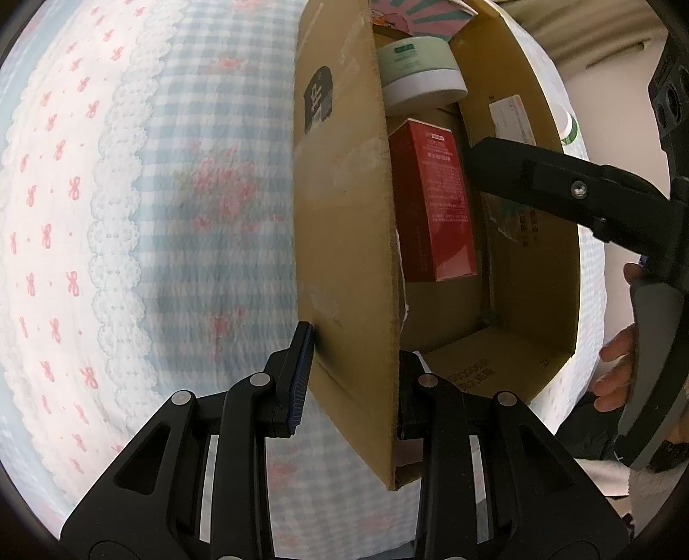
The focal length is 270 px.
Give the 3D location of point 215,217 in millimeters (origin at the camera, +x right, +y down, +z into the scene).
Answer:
(-68, -28, 127)

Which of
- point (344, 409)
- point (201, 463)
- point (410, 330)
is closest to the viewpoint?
point (201, 463)

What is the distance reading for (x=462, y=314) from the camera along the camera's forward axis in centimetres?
19.2

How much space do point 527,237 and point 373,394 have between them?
6.81 inches

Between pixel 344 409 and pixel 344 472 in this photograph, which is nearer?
pixel 344 409

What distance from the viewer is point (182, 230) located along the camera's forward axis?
11.9 cm

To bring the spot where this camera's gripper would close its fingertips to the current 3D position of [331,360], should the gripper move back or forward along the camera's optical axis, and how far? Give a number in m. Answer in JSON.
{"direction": "back", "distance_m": 0.026}

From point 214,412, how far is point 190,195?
10.8 cm

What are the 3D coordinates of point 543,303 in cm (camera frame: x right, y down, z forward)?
(15.2, 2.5, 15.9)

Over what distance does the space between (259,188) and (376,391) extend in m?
0.119

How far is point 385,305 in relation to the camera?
69 millimetres

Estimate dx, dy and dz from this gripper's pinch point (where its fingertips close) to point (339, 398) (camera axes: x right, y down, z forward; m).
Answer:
(-0.001, 0.018, -0.031)

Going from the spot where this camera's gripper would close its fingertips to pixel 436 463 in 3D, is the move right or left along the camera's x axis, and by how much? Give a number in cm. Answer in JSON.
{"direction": "right", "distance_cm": 2.2}

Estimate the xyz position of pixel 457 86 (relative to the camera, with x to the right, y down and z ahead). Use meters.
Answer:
(0.070, -0.111, 0.121)

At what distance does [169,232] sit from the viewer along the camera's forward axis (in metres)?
0.116

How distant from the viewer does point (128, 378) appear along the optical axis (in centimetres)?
10.1

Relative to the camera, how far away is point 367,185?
0.240 ft

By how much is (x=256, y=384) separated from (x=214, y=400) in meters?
0.017

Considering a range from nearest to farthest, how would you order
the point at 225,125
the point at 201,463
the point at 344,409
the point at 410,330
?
the point at 201,463, the point at 344,409, the point at 225,125, the point at 410,330

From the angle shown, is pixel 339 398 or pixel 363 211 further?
pixel 339 398

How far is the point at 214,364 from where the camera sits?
125 mm

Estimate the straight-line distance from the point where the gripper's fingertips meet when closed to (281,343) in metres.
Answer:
0.037

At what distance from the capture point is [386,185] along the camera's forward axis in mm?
65

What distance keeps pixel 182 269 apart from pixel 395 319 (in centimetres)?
11.1

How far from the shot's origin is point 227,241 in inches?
5.12

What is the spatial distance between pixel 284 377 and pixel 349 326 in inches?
1.10

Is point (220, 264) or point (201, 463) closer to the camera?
point (201, 463)
